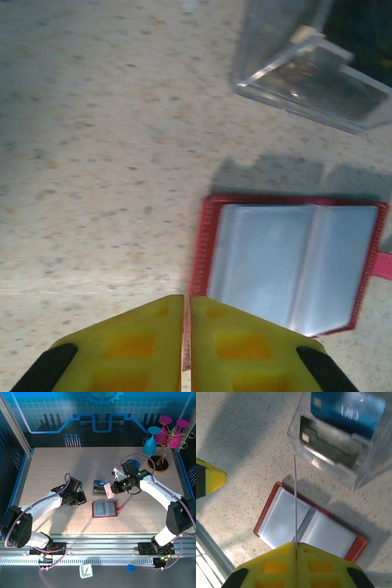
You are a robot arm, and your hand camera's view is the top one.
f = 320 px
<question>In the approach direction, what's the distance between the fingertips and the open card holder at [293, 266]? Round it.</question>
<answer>That'd be 3 in.</answer>
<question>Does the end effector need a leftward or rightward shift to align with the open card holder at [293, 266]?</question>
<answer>Should be right.</answer>
